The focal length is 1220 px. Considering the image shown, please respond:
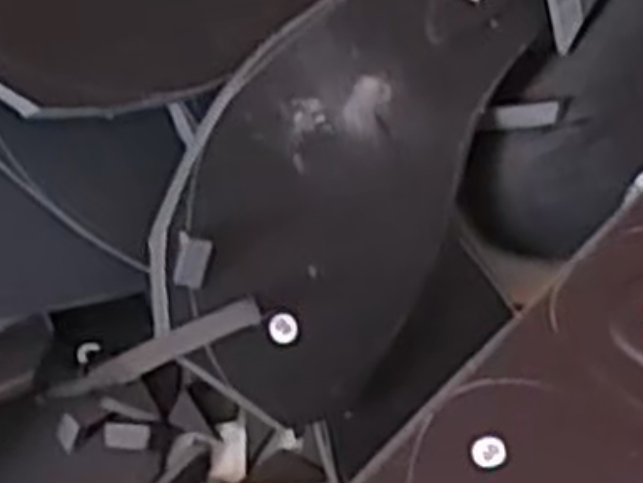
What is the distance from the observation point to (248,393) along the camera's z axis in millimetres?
424

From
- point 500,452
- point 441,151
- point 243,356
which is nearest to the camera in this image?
point 500,452

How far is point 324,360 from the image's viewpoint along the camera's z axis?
0.440m

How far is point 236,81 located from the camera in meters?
0.446

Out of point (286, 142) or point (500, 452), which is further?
point (286, 142)

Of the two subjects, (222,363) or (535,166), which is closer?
(222,363)

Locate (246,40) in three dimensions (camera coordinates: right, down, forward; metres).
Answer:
(-0.028, -0.074, 0.455)

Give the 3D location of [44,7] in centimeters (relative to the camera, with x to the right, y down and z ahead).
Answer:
(-9.4, -8.0, 42.4)

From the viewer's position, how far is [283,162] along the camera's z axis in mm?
443

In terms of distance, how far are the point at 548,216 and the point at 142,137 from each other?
0.162 meters

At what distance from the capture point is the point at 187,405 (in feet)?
1.625

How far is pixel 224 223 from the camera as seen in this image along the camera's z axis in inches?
16.97

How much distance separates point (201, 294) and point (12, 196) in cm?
8.6

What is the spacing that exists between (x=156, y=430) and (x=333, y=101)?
14.9cm

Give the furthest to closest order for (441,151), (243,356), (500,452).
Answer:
(441,151)
(243,356)
(500,452)

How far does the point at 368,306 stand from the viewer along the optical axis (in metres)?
0.451

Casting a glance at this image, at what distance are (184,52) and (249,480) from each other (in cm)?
17.3

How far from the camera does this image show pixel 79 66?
42.8cm

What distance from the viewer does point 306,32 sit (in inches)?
17.91

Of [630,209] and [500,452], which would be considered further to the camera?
[630,209]

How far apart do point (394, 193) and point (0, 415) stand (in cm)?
18.2

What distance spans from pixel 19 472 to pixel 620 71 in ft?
0.949

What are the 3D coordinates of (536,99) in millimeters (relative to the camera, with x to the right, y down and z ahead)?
(87, -57, 489)
